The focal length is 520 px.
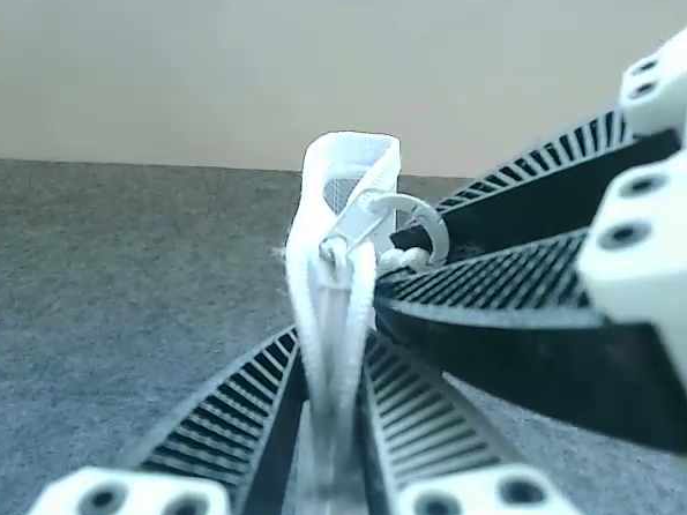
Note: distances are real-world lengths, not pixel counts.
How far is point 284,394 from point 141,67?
0.497 m

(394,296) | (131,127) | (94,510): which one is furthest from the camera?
(131,127)

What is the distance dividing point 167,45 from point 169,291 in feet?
0.819

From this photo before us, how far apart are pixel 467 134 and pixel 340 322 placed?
498mm

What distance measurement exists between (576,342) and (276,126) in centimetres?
51.2

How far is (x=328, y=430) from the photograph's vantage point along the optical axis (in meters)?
0.118

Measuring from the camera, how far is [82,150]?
56.8 cm

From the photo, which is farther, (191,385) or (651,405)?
(191,385)

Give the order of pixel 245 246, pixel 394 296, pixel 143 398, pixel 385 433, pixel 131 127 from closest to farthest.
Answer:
pixel 385 433 → pixel 394 296 → pixel 143 398 → pixel 245 246 → pixel 131 127

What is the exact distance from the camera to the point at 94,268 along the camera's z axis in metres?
0.430

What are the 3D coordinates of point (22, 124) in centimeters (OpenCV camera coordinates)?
(-33.9, -14.1, 54.8)

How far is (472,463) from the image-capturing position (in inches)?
3.30

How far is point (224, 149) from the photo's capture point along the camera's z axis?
0.573m

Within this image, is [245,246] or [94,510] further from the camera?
[245,246]

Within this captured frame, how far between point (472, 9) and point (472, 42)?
3.0 centimetres

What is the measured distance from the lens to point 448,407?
98 mm

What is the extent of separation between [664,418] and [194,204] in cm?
48.4

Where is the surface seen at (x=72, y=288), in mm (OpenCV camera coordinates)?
(-213, 24, 409)

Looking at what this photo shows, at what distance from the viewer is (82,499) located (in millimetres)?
75

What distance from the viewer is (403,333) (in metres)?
0.116

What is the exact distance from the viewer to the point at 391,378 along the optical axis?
0.354ft

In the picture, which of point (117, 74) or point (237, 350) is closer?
point (237, 350)

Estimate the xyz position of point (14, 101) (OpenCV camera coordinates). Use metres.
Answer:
(-0.339, -0.161, 0.532)
